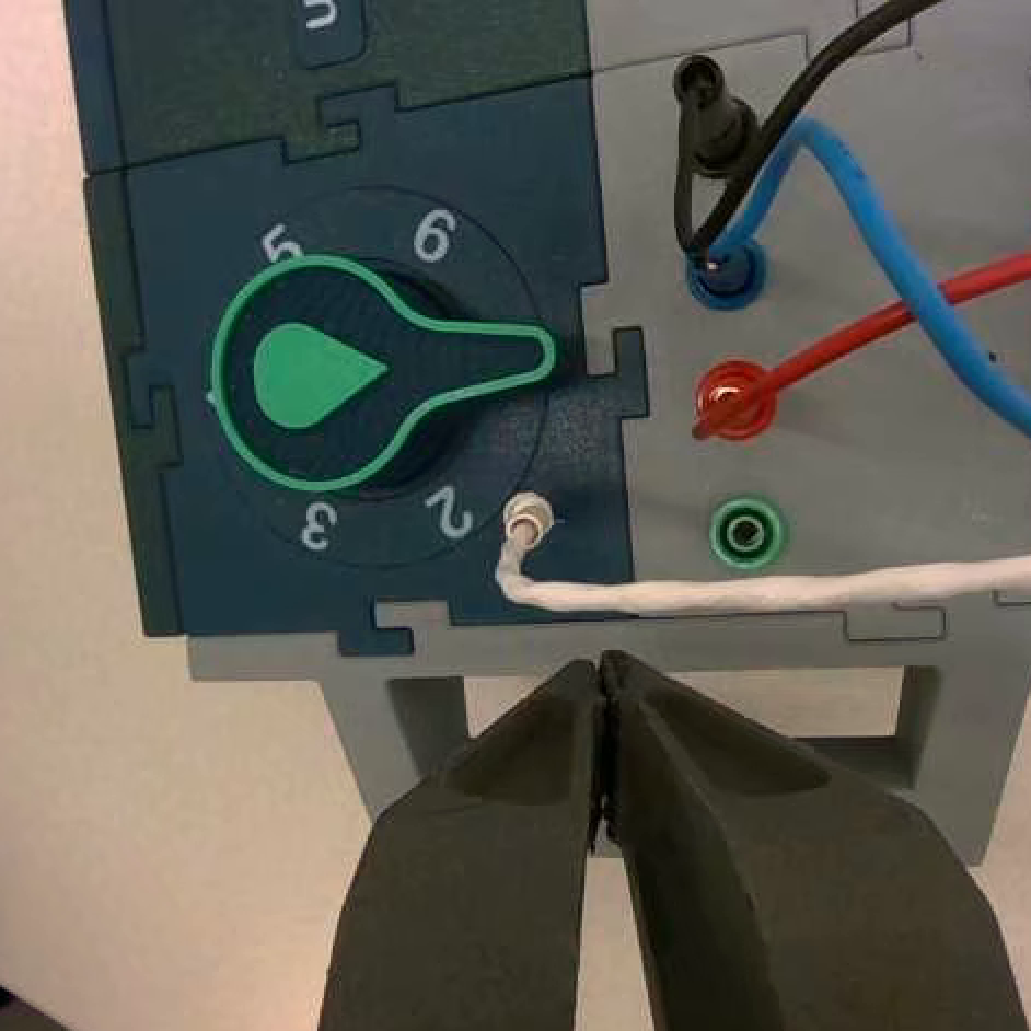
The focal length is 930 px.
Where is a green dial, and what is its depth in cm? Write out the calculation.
Location: (338, 386)
Edge pixels: (335, 491), (403, 297)
Size in pixels = √((403 − 335)² + (491 − 297)²) = 206 px
Physical size ≈ 3.7 cm
Depth = focal length × physical size ÷ size in pixels = 930 × 3.7 ÷ 206 = 16.7 cm
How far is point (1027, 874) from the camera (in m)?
0.25
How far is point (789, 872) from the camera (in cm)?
7.5
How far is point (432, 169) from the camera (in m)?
0.18
